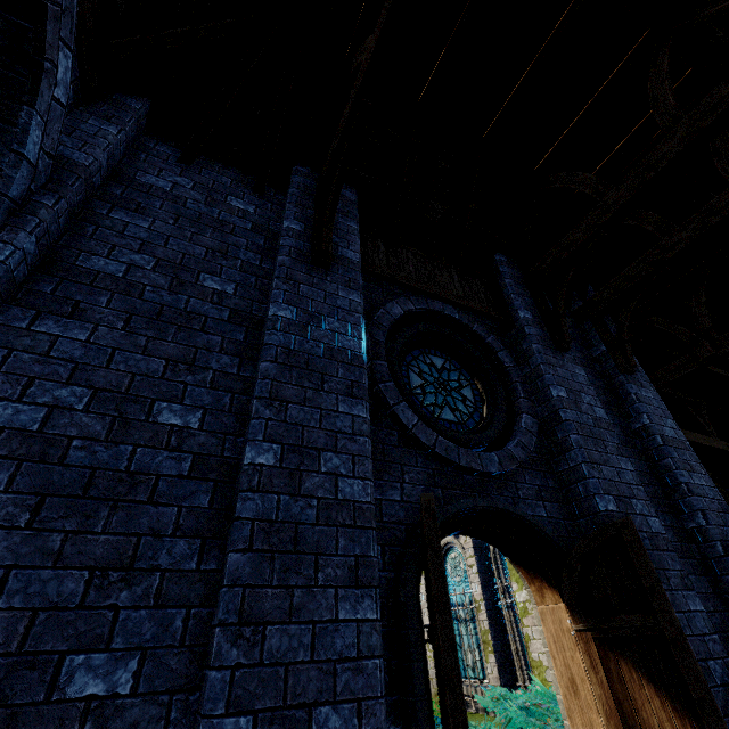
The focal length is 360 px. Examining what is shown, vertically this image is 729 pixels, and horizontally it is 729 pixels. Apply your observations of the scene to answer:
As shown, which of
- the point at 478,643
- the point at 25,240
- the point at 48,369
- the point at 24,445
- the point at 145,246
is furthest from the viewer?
the point at 478,643

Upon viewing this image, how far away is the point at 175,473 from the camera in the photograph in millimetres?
2611

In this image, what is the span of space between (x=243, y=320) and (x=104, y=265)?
4.21 feet

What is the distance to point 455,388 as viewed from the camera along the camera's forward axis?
5004mm

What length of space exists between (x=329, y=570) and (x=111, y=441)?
1.75 m

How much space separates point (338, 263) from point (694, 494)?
573 cm

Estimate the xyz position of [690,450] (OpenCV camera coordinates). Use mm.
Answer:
(5106, 1346, 5703)

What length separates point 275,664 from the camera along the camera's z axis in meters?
2.02

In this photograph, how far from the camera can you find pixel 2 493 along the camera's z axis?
2146 mm

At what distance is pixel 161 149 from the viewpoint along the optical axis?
463 cm

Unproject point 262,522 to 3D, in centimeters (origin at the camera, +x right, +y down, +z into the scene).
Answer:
(-67, 104, 241)

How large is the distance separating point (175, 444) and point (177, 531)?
0.61 m

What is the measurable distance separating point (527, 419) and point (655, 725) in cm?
285

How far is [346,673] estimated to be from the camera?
84.4 inches

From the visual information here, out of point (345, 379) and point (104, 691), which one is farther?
point (345, 379)

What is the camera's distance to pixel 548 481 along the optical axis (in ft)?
14.6

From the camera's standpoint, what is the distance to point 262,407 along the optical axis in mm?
2883

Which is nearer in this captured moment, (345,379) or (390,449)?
(345,379)

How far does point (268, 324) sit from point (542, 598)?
3.99 metres

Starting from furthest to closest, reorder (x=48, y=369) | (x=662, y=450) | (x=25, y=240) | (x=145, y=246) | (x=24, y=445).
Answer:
(x=662, y=450) > (x=145, y=246) > (x=25, y=240) > (x=48, y=369) > (x=24, y=445)

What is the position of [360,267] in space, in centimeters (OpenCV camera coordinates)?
(-5, -124, 463)

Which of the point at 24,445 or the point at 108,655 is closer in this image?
the point at 108,655

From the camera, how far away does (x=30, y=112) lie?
2.81 meters
